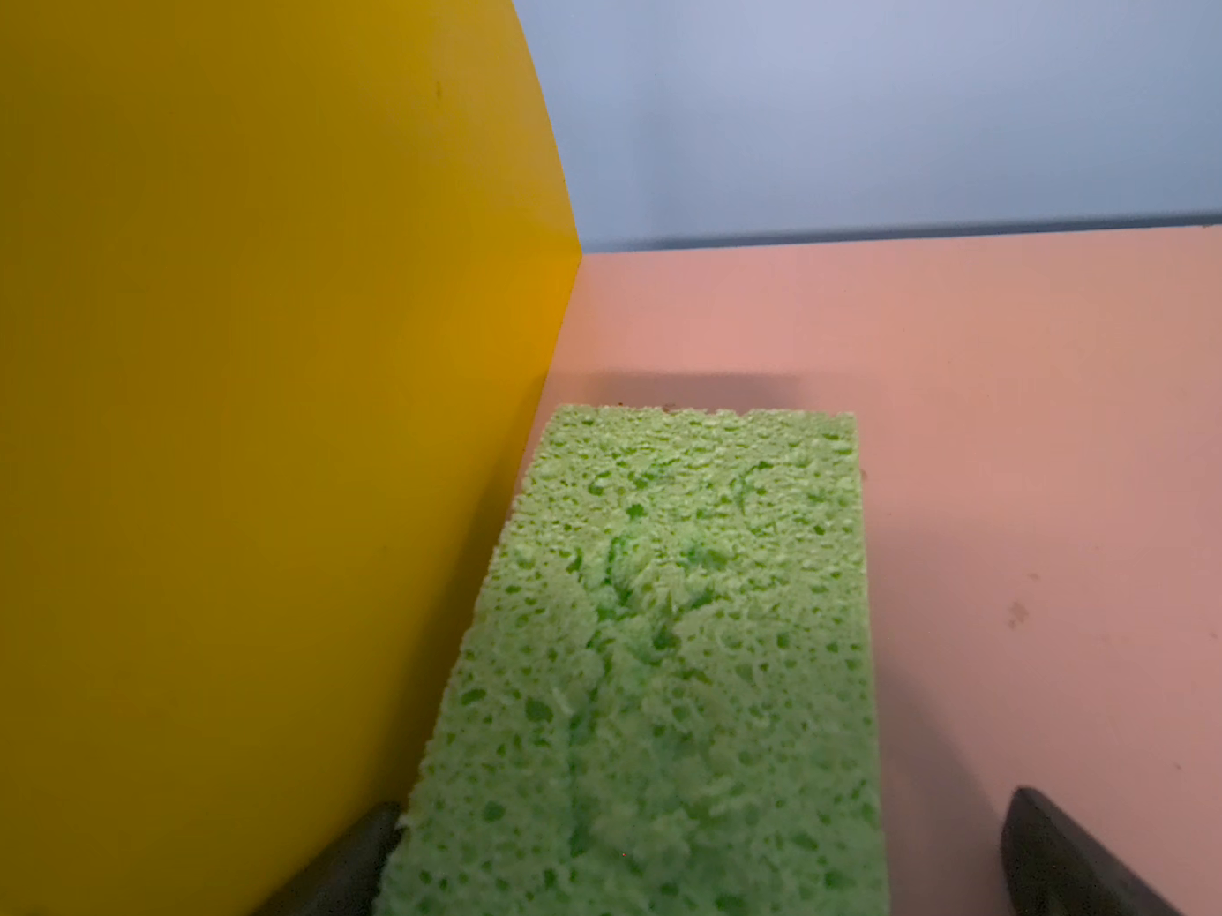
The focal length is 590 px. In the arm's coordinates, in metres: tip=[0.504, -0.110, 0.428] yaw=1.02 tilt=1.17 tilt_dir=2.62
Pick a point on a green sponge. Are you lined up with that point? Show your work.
Green sponge: pixel (643, 799)
Where the gripper would land, going straight down: (692, 828)
Offset right in the picture ≈ -0.006 m
Offset up in the picture ≈ 0.000 m
Picture right, in the arm's axes = (cos(yaw), sin(yaw)) = (cos(1.02), sin(1.02)) = (0.523, 0.852)
Picture up, in the arm's axes = (-sin(yaw), cos(yaw)) = (-0.852, 0.523)
Move = offset right * picture right + offset up * picture up = -0.006 * (0.523, 0.852) + 0.000 * (-0.852, 0.523) = (-0.003, -0.005) m
Goal = tip + move = (0.504, -0.110) + (-0.003, -0.005) = (0.501, -0.115) m
Distance to move = sqrt((-0.003)^2 + (-0.005)^2) = 0.006 m
Lined up (within 0.02 m)? 0.006 < 0.02, so yes
